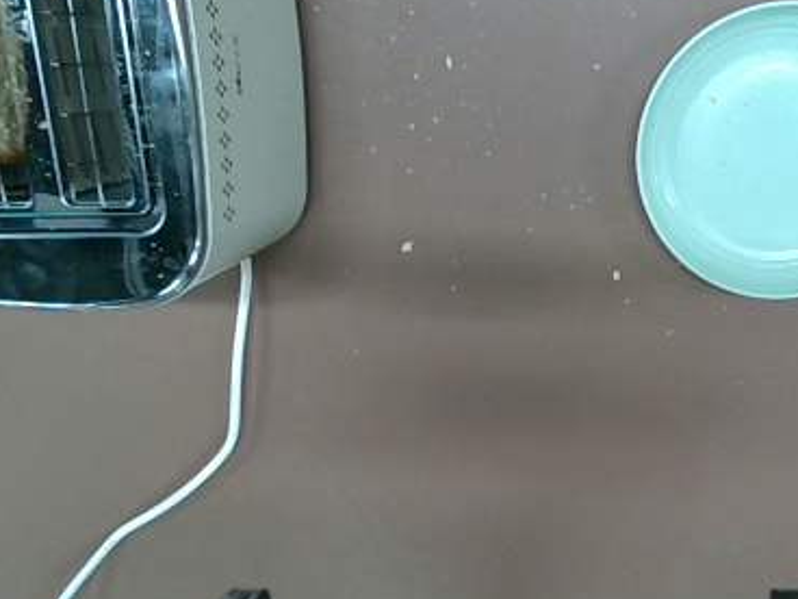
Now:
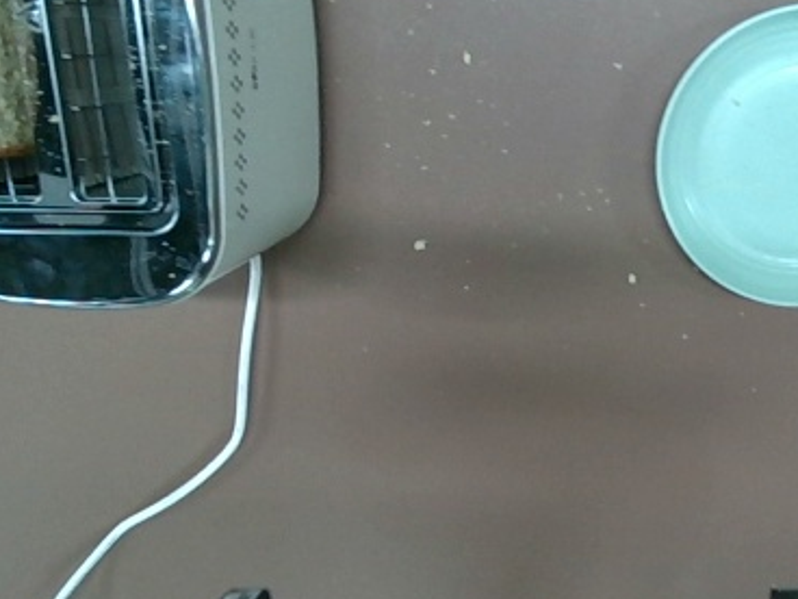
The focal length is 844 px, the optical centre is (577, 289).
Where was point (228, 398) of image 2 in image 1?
[222, 400]
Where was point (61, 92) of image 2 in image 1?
[50, 99]
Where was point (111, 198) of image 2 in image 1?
[101, 202]
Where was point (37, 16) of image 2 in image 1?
[26, 26]
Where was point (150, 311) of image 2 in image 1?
[140, 312]
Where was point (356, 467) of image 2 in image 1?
[349, 468]
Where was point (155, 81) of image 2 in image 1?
[140, 86]
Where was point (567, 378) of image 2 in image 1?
[555, 375]
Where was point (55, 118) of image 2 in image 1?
[44, 124]
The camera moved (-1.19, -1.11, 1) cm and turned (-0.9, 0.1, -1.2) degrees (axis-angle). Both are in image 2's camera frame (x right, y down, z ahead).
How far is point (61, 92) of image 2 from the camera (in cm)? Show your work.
Same point in image 1: (50, 99)
Lens distortion: small
Corrected for the turn = (50, 99) rotated by (0.9, -0.1, 1.2) degrees = (50, 74)
Shift in y = 74 − 92 = -18 px
Pixels from centre = 74 − 289 = -215 px
Depth = (focal length × move down − pixels from centre × move ahead) / shift = (844 × (-1.11) − (-215) × 1) / (-18) = (-936.84 − (-215)) / (-18) = -721.84 / (-18) = 40.1 cm
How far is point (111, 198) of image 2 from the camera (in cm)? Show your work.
Same point in image 1: (101, 202)
Lens distortion: small
Corrected for the turn = (101, 202) rotated by (0.9, -0.1, 1.2) degrees = (100, 178)
Shift in y = 178 − 198 = -20 px
Pixels from centre = 178 − 289 = -111 px
Depth = (focal length × move down − pixels from centre × move ahead) / shift = (844 × (-1.11) − (-111) × 1) / (-20) = (-936.84 − (-111)) / (-20) = -825.84 / (-20) = 41.3 cm
